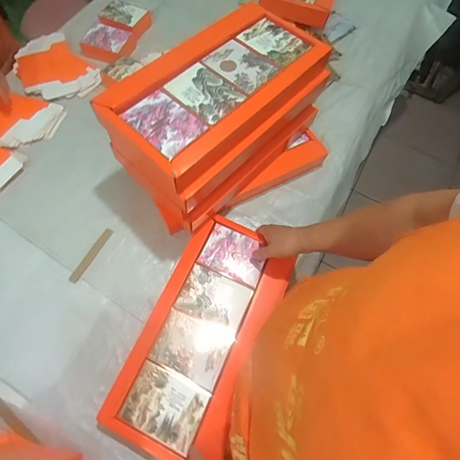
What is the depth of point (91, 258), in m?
0.732
